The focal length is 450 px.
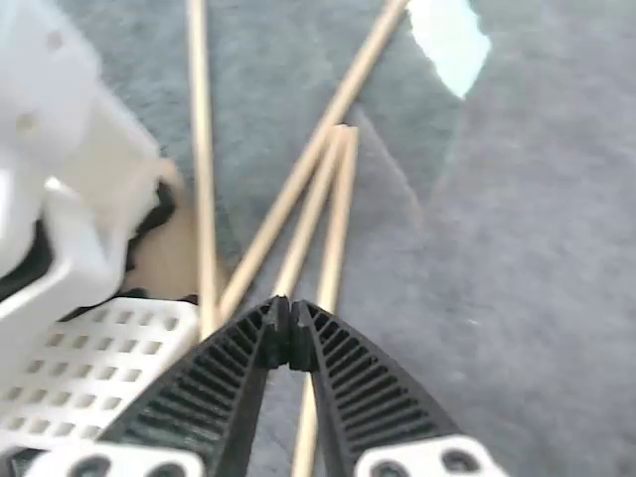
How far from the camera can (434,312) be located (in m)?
0.16

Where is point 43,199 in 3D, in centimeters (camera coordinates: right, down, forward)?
(-7.6, -1.1, 12.0)

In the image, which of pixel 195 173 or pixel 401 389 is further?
pixel 195 173

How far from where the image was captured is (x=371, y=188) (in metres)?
0.18

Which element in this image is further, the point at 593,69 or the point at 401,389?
the point at 593,69

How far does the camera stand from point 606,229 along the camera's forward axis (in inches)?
6.56

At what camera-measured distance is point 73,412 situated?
0.485 feet

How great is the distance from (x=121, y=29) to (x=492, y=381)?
21.6cm

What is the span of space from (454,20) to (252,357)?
0.17 m

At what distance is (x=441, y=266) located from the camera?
0.17 meters

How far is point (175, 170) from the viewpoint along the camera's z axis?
7.37 inches

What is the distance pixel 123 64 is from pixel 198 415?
17.6cm

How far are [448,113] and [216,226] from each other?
105 millimetres

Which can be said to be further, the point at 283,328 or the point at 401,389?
the point at 283,328

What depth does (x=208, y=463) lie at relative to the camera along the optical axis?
7.4 cm

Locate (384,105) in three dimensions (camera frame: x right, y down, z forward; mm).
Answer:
(23, -55, 187)

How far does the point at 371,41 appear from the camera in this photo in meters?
0.20
